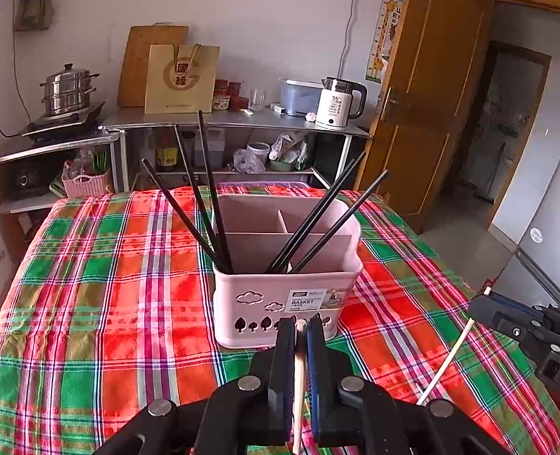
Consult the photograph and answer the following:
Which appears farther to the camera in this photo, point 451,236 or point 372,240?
point 451,236

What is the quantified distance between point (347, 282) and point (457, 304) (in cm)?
26.6

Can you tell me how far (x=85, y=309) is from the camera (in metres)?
0.299

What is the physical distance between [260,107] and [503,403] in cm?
154.3

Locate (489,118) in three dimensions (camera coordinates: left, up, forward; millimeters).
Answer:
(-2585, 1449, 2737)

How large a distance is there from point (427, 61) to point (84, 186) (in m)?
1.727

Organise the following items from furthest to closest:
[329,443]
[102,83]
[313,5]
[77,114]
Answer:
[313,5] > [102,83] > [77,114] > [329,443]

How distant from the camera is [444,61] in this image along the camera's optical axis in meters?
1.216

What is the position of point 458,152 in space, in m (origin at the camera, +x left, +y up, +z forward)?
(-2.034, 0.919, 2.792)

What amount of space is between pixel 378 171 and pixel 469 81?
919mm

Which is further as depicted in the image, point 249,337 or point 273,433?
point 249,337

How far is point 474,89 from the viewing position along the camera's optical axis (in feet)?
4.689

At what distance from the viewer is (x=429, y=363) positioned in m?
0.306

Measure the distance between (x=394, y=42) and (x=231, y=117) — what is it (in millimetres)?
851

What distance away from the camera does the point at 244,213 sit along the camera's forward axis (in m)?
0.321

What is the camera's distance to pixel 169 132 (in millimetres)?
1337

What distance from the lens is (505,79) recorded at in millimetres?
2337

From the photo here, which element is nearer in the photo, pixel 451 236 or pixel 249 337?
pixel 249 337

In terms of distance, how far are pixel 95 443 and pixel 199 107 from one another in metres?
1.289

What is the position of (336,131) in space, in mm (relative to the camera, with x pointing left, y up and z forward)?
(-251, 441, 1242)

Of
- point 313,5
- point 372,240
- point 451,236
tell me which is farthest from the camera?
point 451,236

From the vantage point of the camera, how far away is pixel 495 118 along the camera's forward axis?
2.745 metres

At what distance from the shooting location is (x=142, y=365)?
25.8cm
